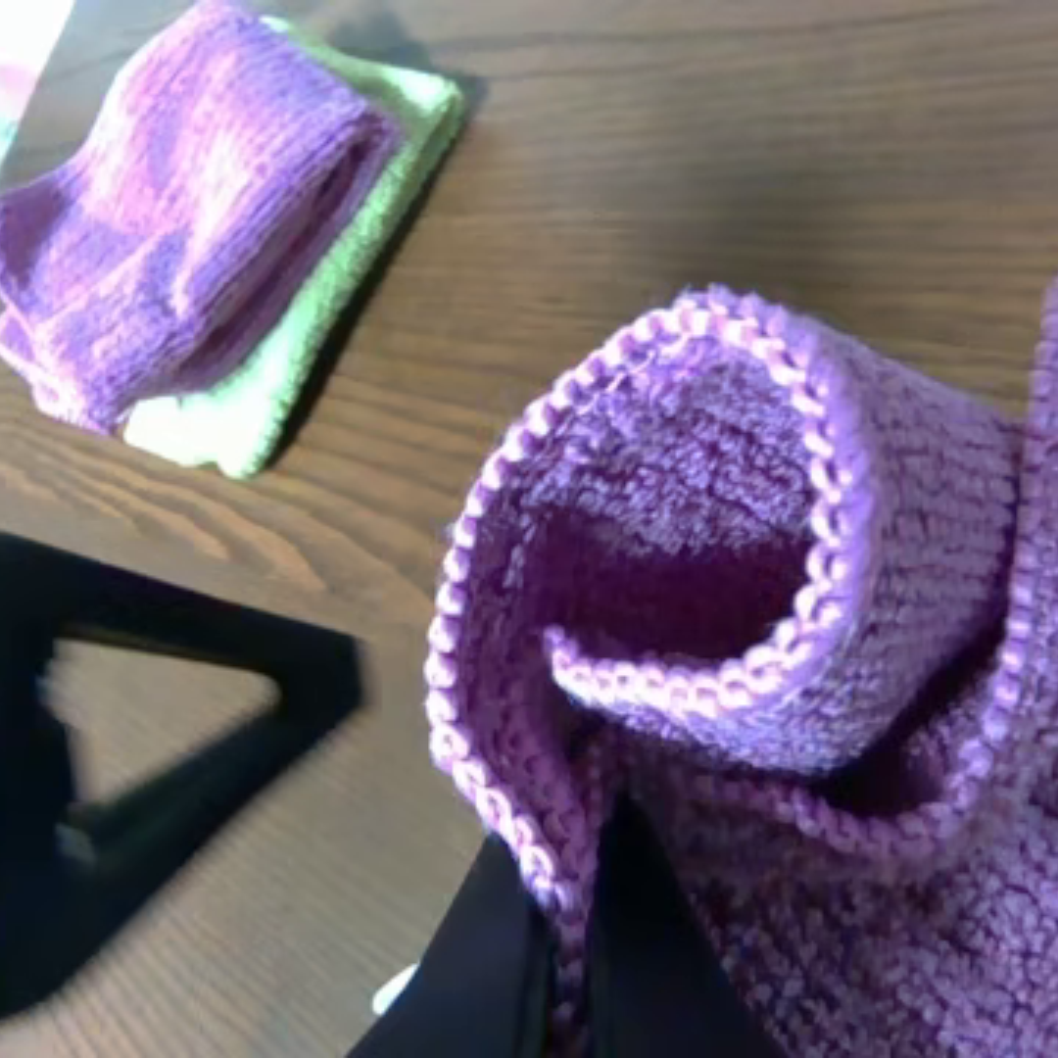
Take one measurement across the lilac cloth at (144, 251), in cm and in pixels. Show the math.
True size: about 15.1 cm
Edge pixels: (20, 375), (324, 72)
Apparent size = sqrt((324 - 20)^2 + (375 - 72)^2) = 429 px
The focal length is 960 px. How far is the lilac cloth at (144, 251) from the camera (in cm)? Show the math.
Distance from the camera = focal length * true size / apparent size = 960 * 15.1 / 429 = 33.8 cm
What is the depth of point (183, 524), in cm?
38.0
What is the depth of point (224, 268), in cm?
31.6
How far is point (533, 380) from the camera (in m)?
0.290
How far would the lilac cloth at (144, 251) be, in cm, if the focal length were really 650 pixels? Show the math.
Distance from the camera = focal length * true size / apparent size = 650 * 15.1 / 429 = 22.9 cm
